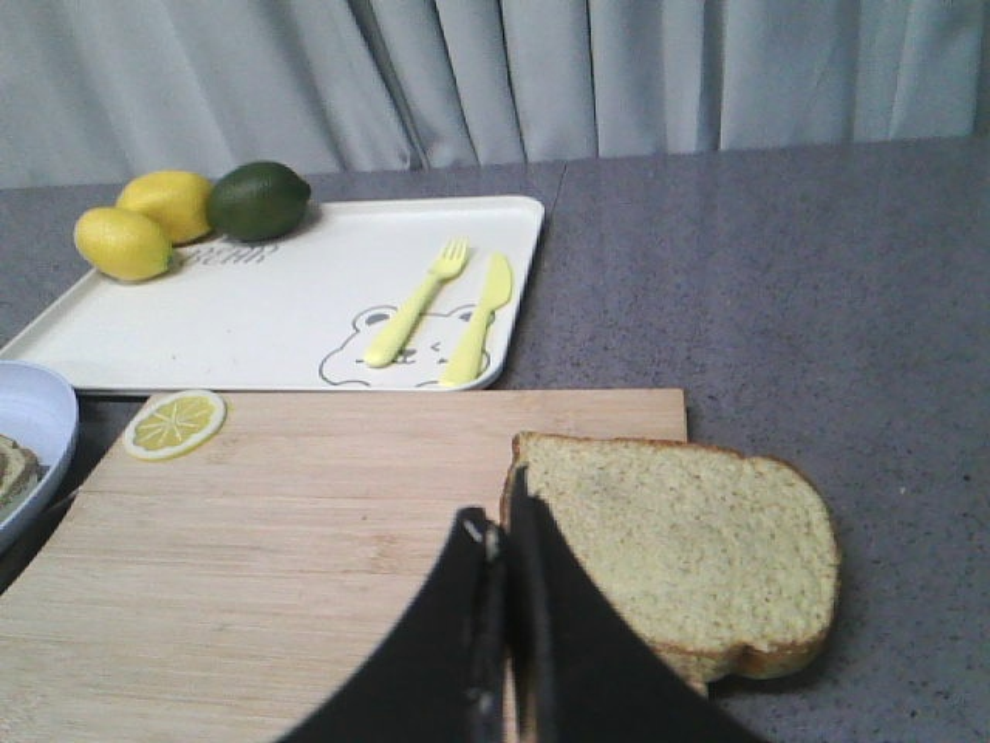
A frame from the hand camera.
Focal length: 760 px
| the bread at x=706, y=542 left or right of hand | Right. |
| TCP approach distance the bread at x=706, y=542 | 17.4 cm. |
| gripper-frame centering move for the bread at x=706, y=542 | 8.6 cm to the right and 11.5 cm down. |
